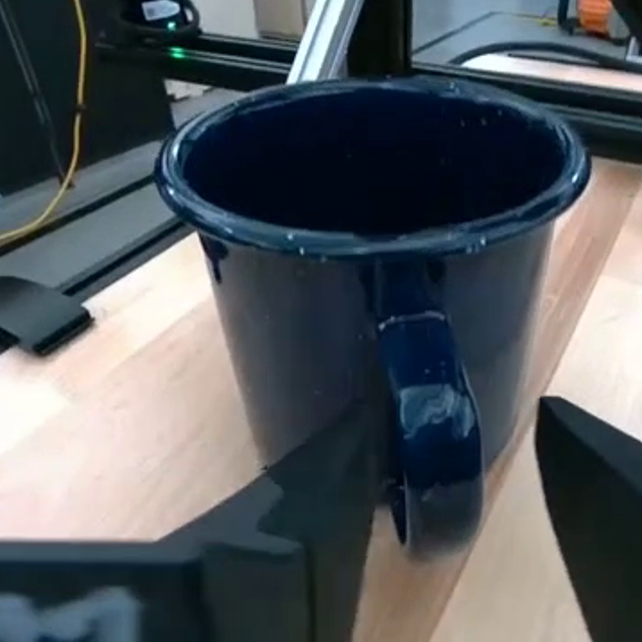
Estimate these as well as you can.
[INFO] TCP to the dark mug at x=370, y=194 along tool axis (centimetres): 9
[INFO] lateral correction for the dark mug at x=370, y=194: left
